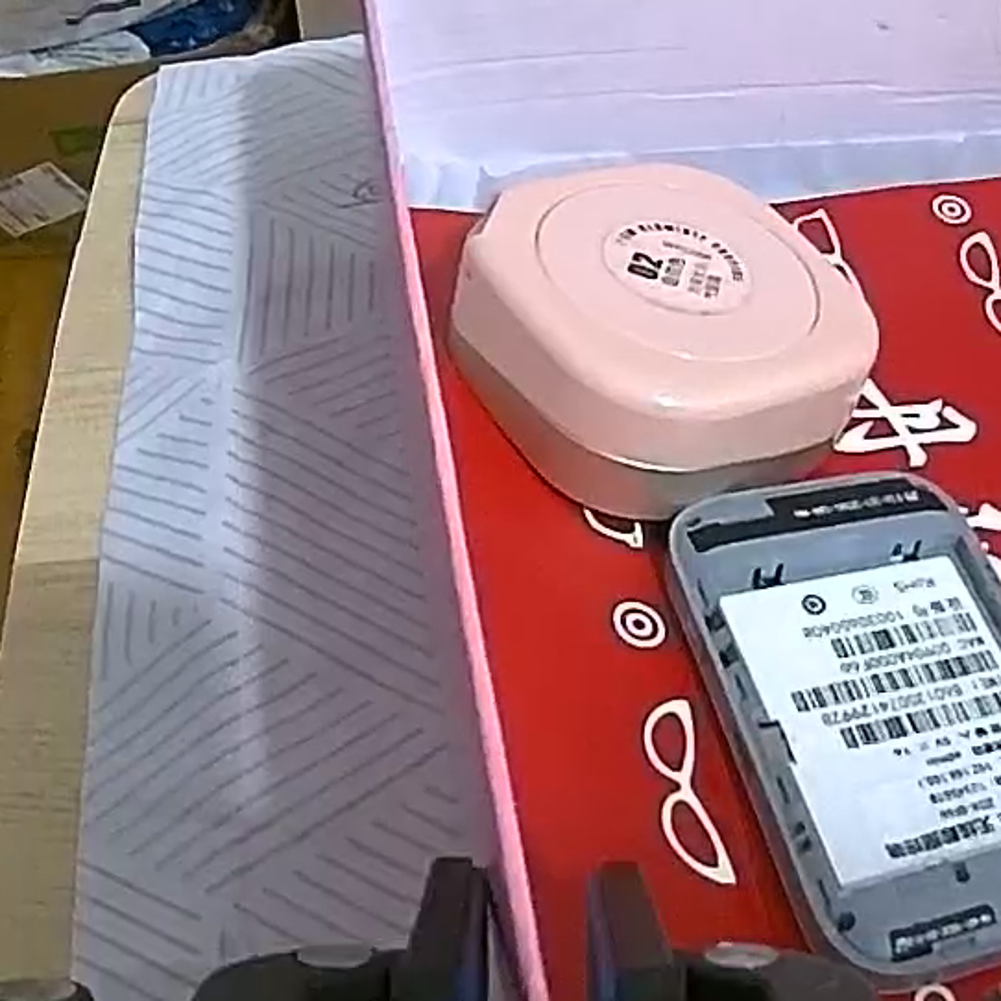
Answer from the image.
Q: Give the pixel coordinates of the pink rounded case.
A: (663, 329)
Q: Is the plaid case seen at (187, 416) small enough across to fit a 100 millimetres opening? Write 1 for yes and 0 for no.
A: I can't answer that: there isn't a plaid case in the photo.
